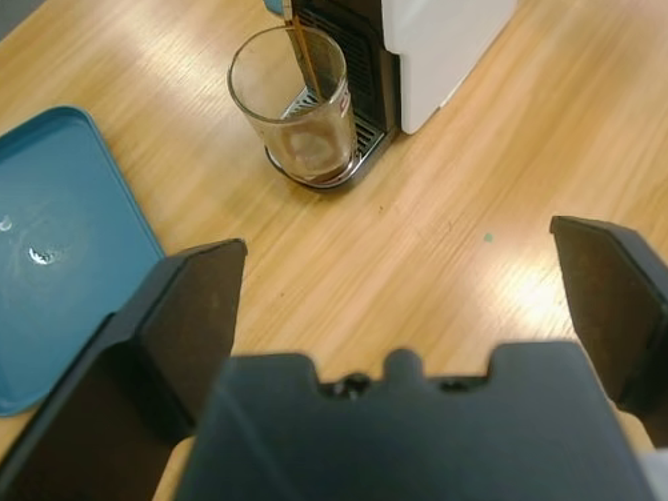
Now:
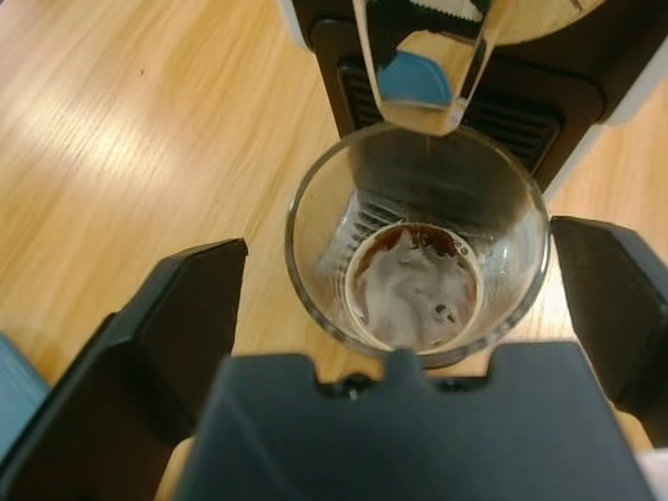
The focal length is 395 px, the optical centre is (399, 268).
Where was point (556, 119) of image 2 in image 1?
[362, 43]
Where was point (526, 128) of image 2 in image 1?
[354, 46]
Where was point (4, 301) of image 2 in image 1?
[96, 106]
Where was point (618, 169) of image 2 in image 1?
[480, 121]
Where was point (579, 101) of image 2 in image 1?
[367, 34]
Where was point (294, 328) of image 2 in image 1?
[251, 160]
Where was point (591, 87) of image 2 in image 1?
[367, 27]
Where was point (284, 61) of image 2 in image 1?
hidden
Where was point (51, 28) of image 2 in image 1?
out of view
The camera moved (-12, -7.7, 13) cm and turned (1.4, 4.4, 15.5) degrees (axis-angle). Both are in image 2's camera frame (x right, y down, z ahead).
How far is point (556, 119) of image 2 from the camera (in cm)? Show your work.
In image 1: (362, 43)
Lens distortion: small
Corrected for the turn = (362, 43) rotated by (-1.4, -4.4, -15.5) degrees = (274, 74)
Disparity in x = 274 - 556 = -282 px
Pixels from centre = 274 - 399 = -125 px
Depth = (focal length * move right - pixels from centre * move ahead) / disparity = (395 * (-12) - (-125) * 13) / (-282) = (-4740 - (-1625)) / (-282) = -3115 / (-282) = 11.0 cm
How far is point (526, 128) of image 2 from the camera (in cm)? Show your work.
In image 1: (354, 46)
Lens distortion: small
Corrected for the turn = (354, 46) rotated by (-1.4, -4.4, -15.5) degrees = (267, 79)
Disparity in x = 267 - 526 = -259 px
Pixels from centre = 267 - 399 = -132 px
Depth = (focal length * move right - pixels from centre * move ahead) / disparity = (395 * (-12) - (-132) * 13) / (-259) = (-4740 - (-1716)) / (-259) = -3024 / (-259) = 11.7 cm
